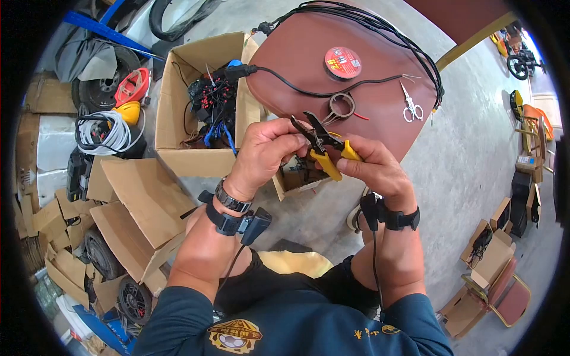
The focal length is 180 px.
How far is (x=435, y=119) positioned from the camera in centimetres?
71.4

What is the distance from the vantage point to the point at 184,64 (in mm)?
543

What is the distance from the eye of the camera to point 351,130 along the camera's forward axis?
0.32 m

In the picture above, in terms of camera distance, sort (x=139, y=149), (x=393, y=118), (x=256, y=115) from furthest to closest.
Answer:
(x=139, y=149) → (x=256, y=115) → (x=393, y=118)

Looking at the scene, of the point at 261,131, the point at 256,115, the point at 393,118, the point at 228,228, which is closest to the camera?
the point at 261,131

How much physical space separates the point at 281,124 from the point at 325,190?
60.7 cm

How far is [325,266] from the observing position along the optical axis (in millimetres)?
584

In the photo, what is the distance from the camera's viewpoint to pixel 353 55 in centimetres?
27.6

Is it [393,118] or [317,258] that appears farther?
[317,258]

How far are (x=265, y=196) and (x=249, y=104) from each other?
41.5cm

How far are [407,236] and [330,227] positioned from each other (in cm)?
59.5

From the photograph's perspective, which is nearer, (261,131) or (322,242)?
(261,131)

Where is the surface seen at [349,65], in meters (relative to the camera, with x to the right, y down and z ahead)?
(0.114, -0.219, 0.281)

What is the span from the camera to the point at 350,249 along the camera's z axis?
2.733 ft

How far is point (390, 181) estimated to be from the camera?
0.22 meters

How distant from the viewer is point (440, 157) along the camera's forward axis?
2.425 feet

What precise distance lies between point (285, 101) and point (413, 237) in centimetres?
33.4

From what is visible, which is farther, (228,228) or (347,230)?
(347,230)

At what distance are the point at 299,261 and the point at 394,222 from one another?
386 millimetres

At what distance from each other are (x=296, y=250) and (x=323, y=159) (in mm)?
615

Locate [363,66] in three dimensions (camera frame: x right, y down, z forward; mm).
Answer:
(148, -228, 290)

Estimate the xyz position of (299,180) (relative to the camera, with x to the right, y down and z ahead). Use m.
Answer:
(0.045, -0.001, 0.792)

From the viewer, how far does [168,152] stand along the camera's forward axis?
1.643 feet
